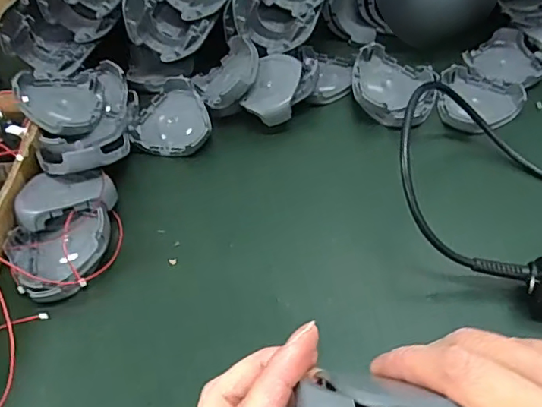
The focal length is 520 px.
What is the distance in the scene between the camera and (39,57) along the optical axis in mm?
569

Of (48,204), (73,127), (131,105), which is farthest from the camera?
(131,105)

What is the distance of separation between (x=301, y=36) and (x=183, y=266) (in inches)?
10.63

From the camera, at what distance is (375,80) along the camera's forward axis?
529mm

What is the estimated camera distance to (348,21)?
59.1 centimetres

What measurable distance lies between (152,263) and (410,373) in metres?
0.27

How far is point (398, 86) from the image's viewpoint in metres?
0.53

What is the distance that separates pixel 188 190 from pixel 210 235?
0.06 metres

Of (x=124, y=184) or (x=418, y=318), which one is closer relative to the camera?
(x=418, y=318)

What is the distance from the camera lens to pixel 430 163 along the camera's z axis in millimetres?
508

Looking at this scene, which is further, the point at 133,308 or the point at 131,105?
the point at 131,105

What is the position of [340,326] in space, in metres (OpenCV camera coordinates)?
(0.053, 0.093, 0.391)

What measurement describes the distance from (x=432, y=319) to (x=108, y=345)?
248 millimetres

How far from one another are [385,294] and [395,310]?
1.4 centimetres

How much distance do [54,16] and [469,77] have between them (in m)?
0.45

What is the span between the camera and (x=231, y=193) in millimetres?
476

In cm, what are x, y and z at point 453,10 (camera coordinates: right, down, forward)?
(18.8, -19.9, 53.3)

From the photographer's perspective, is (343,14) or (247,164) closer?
(247,164)

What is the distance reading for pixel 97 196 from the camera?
1.441 feet

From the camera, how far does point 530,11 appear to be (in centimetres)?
56.2

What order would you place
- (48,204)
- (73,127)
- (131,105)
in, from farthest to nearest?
(131,105) > (73,127) > (48,204)

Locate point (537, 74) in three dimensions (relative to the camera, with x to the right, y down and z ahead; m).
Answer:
(0.275, -0.133, 0.533)

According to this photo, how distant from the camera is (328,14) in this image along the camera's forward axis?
586mm
